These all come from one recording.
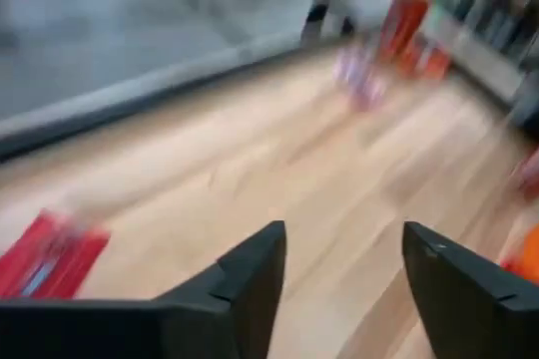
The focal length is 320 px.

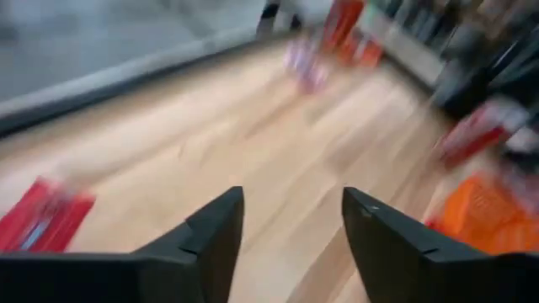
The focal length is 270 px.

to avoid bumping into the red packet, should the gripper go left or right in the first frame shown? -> right
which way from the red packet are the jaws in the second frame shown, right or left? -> right
